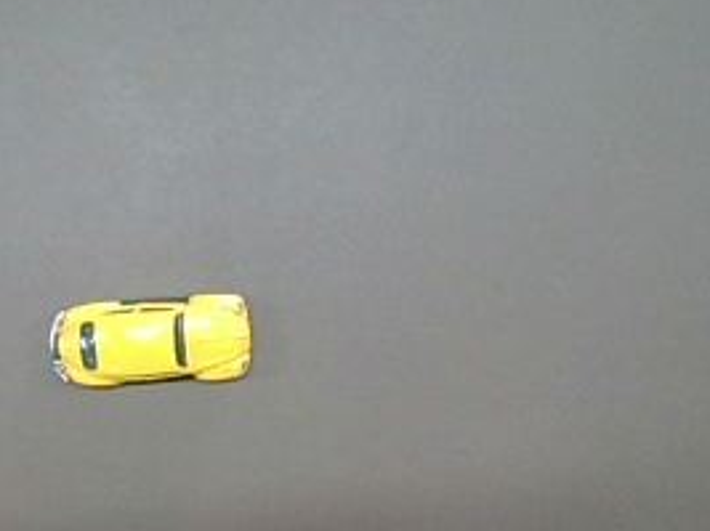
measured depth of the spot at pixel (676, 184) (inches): 24.2
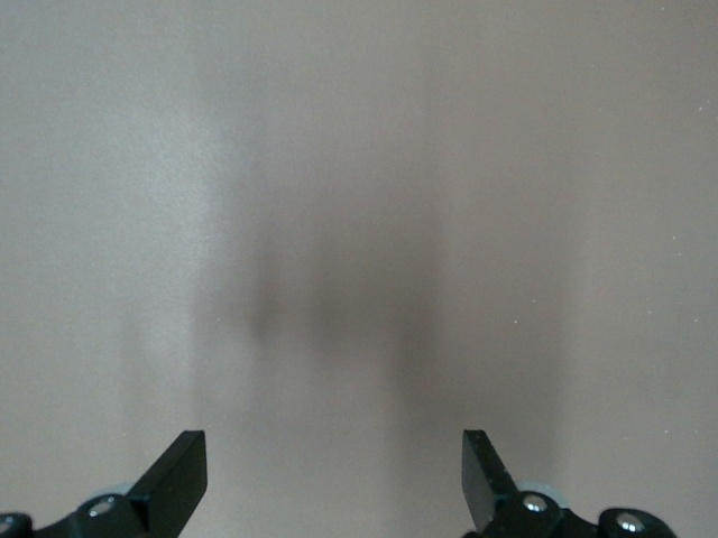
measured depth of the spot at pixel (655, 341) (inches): 12.2
